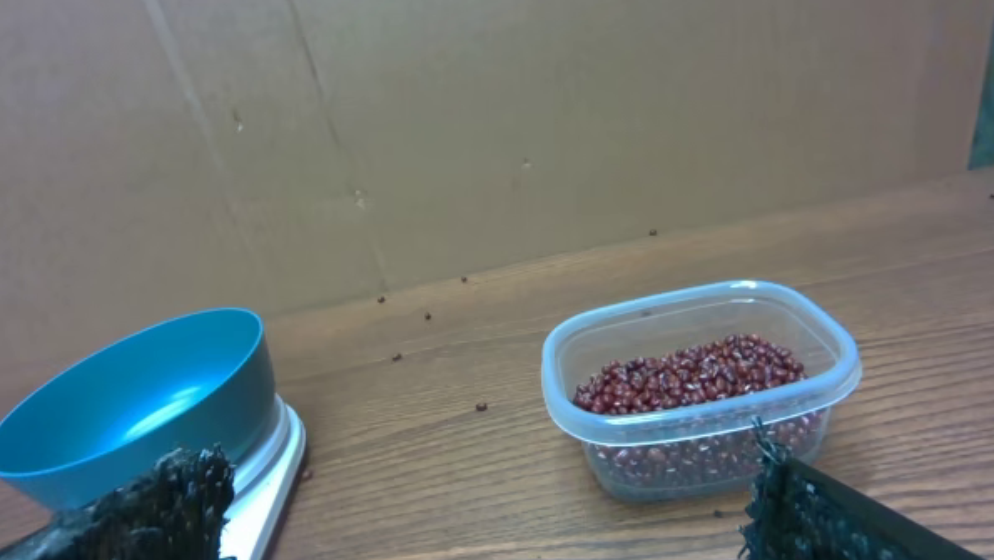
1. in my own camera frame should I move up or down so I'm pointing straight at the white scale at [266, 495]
Down
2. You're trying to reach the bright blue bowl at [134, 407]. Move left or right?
Left
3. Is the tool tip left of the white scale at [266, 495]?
Nope
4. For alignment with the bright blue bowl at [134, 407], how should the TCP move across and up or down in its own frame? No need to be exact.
Left 28 centimetres / down 19 centimetres
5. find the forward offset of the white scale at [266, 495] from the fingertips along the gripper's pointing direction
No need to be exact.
18 centimetres
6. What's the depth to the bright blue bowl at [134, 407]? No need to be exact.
41 centimetres
